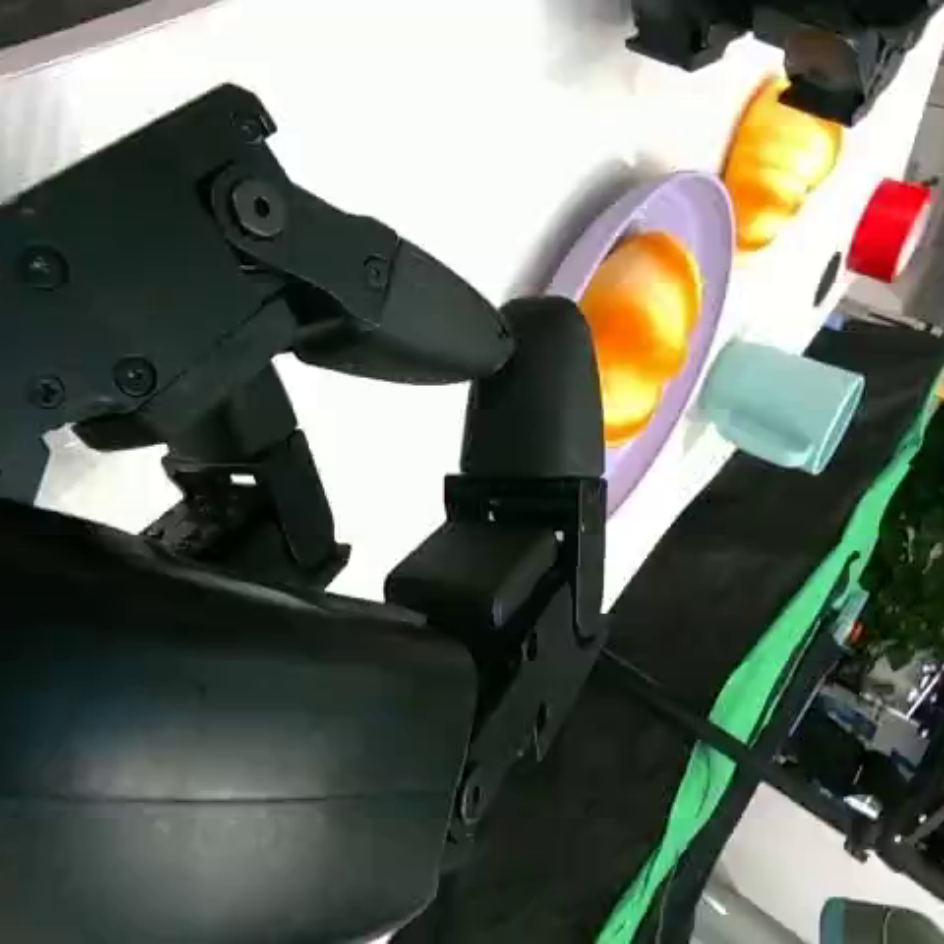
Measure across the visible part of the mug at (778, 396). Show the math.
Physical span ≈ 7.9 cm
Edge pixels: (759, 456), (793, 354)
Span in the image = sqrt((793 - 759)^2 + (456 - 354)^2) = 108 px
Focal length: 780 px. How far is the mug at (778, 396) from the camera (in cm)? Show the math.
Distance = focal length * physical span / span in the image = 780 * 7.9 / 108 = 57.1 cm
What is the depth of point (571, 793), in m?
0.872
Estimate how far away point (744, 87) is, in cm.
39.8
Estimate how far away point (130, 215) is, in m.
0.070
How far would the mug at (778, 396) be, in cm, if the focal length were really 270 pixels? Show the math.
Distance = focal length * physical span / span in the image = 270 * 7.9 / 108 = 19.8 cm
